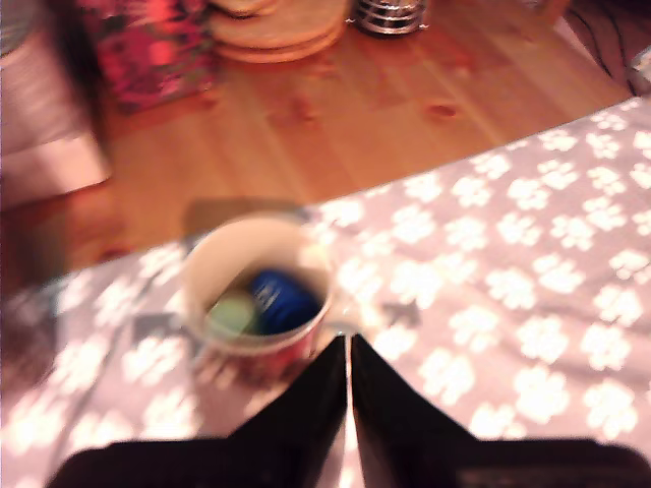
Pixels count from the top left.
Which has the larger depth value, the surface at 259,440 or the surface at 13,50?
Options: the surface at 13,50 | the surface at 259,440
the surface at 13,50
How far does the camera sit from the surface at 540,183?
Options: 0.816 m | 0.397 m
0.397 m
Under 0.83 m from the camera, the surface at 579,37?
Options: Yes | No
No
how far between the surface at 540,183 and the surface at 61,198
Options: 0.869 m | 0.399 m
0.399 m
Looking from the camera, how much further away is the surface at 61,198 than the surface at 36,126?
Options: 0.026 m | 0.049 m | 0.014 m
0.049 m
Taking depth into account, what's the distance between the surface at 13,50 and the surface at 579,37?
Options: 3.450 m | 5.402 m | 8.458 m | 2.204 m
2.204 m
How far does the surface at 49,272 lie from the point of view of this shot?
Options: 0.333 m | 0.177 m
0.333 m
